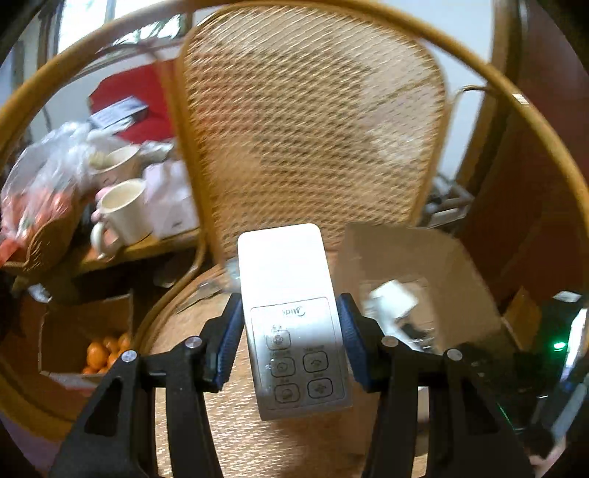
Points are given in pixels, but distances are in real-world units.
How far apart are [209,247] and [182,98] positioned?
21.3 centimetres

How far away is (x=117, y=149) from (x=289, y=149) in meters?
0.594

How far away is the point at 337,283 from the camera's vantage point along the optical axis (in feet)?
0.842

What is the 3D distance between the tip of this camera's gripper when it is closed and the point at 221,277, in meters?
0.220

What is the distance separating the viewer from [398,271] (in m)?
0.306

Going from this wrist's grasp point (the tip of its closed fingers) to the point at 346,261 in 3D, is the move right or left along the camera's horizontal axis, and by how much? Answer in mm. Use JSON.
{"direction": "right", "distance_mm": 57}

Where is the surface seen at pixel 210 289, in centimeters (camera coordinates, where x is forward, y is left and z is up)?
(30.5, 11.6, -7.0)

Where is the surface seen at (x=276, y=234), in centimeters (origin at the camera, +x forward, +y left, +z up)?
(13.1, 0.9, 0.4)

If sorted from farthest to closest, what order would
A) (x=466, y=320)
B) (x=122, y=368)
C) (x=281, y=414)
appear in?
(x=466, y=320)
(x=281, y=414)
(x=122, y=368)

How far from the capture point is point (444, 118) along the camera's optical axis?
246 millimetres

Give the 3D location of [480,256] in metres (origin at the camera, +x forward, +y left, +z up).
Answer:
(0.820, -0.917, -0.076)

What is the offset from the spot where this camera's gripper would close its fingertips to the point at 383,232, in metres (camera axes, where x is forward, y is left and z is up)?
(0.134, -0.114, 0.045)

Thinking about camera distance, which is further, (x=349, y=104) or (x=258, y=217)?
(x=258, y=217)

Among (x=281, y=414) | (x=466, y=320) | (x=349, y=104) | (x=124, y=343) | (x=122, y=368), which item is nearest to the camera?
(x=122, y=368)

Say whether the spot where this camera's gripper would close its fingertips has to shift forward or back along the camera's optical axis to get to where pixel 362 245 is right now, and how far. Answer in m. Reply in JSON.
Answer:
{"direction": "forward", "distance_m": 0.147}

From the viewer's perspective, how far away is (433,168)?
0.284 metres

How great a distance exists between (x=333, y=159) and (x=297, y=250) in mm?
205

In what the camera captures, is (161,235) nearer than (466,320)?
No

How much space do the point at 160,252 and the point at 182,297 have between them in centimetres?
12.5

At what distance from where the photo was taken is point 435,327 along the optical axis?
257 millimetres

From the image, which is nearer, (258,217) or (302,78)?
(302,78)

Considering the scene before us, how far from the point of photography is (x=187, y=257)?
548 millimetres

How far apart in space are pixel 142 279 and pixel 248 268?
50.9cm

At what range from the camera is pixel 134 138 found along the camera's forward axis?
0.970m

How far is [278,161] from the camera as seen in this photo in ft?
0.918

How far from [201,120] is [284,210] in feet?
0.546

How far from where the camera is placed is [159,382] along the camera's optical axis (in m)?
0.061
